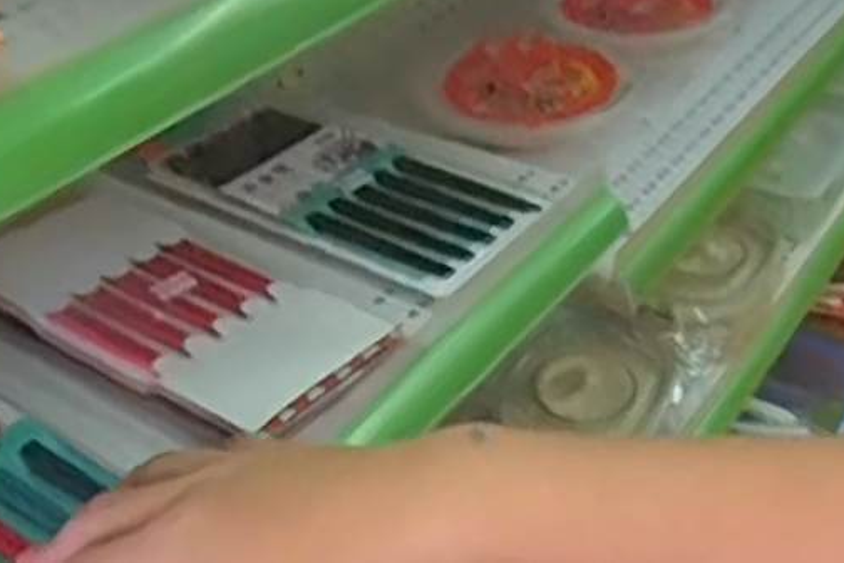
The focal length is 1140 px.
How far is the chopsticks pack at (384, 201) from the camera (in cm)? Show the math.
Opposite edges: (150, 167), (568, 188)
Physical size ≈ 27.8 cm
Size in the image = sqrt((568 - 150)^2 + (188 - 167)^2) = 419 px
Distance = focal length * physical size / size in the image = 1140 * 27.8 / 419 = 75.6 cm
